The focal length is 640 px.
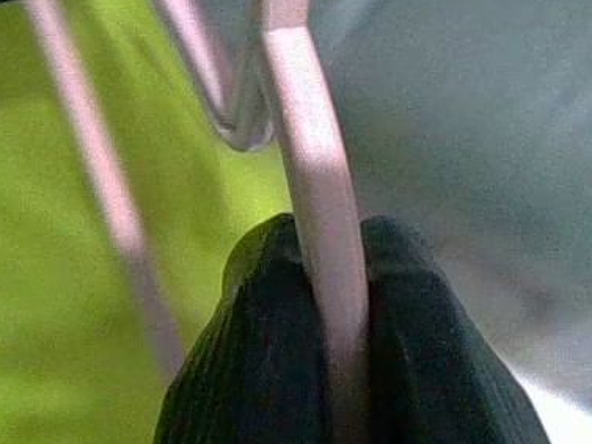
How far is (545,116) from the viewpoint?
1.304 ft

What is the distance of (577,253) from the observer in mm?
401

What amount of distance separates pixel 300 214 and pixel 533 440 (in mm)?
33

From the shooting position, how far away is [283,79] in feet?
0.23

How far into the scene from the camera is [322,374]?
0.210ft

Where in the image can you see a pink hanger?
(302,134)

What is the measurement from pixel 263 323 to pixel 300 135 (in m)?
0.02

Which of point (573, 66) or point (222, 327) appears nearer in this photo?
point (222, 327)

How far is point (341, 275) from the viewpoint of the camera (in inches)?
2.77

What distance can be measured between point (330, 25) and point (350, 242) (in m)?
0.43

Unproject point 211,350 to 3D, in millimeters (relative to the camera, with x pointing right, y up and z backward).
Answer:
(-9, -13, -66)

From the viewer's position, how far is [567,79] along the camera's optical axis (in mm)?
399

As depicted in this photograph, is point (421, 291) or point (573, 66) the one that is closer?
point (421, 291)

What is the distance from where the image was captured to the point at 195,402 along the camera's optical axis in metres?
0.06

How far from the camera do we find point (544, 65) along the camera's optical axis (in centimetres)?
40.8

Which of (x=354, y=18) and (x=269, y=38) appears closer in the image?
(x=269, y=38)

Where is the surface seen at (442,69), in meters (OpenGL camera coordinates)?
(0.099, 0.105, -0.435)

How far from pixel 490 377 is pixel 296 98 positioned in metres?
0.04
